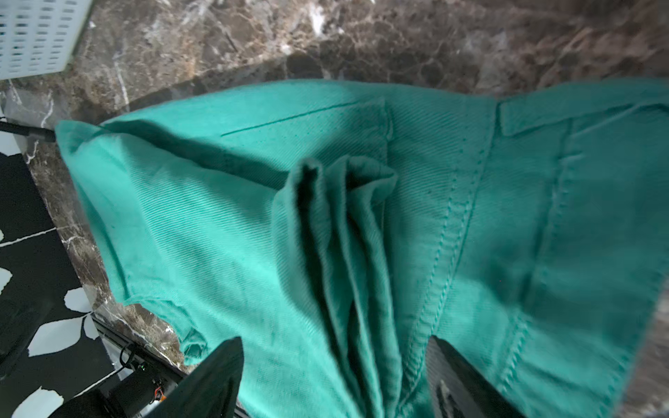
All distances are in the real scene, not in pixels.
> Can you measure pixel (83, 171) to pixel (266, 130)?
27.1 cm
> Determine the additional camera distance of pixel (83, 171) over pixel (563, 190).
17.7 cm
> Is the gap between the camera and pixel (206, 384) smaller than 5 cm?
no
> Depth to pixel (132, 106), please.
24.8 cm
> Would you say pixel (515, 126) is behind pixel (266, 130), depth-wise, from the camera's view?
no
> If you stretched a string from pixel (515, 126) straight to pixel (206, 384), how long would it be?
13.8 cm
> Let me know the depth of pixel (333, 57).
13.5 cm
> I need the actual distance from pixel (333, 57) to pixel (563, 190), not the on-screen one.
12.4 cm
